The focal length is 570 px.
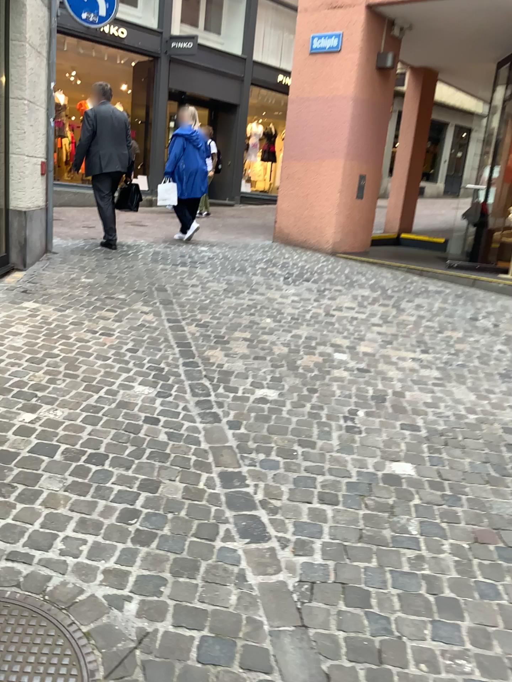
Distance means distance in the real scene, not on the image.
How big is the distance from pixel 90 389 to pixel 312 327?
195cm

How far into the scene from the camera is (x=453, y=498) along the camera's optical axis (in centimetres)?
240

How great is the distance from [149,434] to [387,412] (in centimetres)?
130

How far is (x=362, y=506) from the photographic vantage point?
7.58ft

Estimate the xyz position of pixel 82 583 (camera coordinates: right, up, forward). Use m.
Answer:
(-0.54, -0.78, 1.77)

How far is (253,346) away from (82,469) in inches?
71.1

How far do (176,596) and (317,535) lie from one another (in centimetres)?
60

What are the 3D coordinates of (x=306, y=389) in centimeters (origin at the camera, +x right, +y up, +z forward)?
(30, -32, 332)

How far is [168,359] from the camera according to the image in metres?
3.54

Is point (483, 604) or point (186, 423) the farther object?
point (186, 423)

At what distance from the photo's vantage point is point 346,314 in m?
4.83

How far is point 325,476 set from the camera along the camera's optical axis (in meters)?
2.49

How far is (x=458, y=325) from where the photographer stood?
4812mm

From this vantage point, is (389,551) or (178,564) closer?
(178,564)

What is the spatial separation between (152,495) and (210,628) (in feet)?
2.17

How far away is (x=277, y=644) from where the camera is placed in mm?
1656

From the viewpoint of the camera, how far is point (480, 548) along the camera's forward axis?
2.10 metres

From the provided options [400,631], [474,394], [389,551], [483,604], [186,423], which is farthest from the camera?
[474,394]

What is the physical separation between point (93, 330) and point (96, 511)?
194 cm

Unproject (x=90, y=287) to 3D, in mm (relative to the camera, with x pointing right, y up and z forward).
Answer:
(-1392, 388, 4836)

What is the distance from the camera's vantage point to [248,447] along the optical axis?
2.67 meters

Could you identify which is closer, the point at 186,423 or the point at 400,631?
the point at 400,631

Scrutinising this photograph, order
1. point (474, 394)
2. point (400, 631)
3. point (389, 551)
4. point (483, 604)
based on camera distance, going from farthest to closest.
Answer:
point (474, 394) → point (389, 551) → point (483, 604) → point (400, 631)
